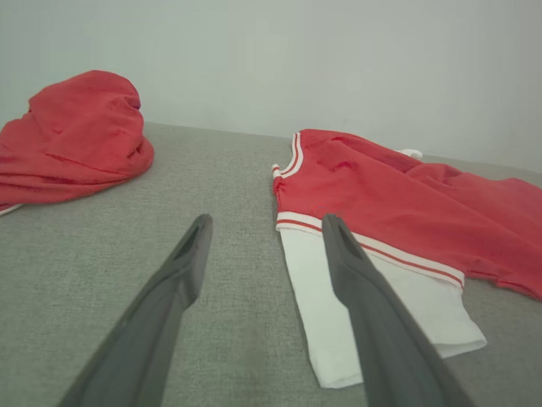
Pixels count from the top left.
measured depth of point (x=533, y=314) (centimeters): 22.1
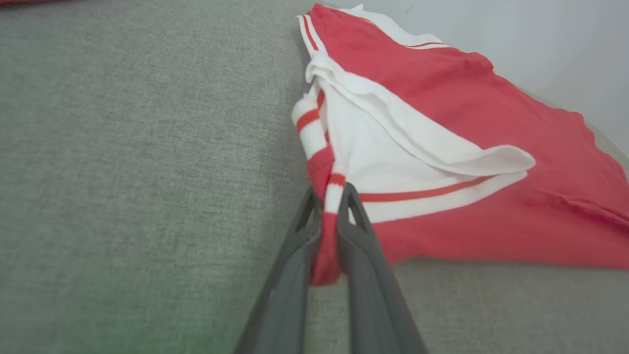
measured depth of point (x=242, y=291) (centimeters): 10.2
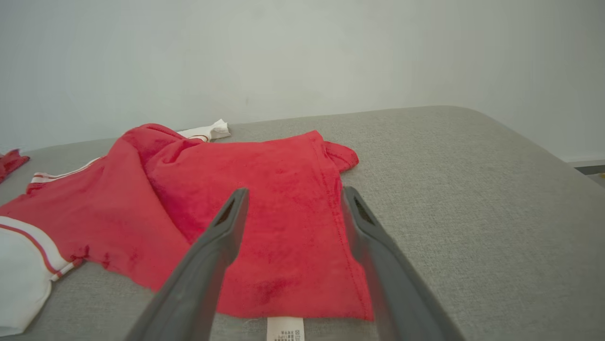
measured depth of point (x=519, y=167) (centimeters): 26.2
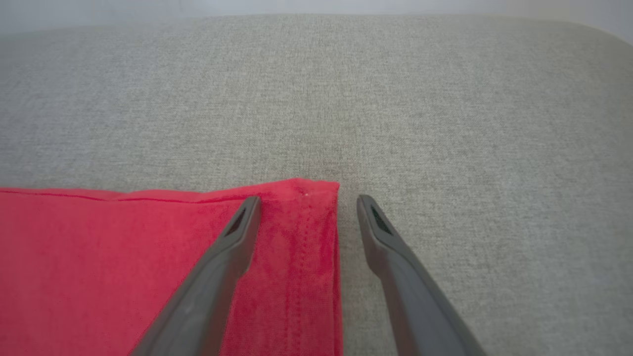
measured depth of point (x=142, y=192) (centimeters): 11.6
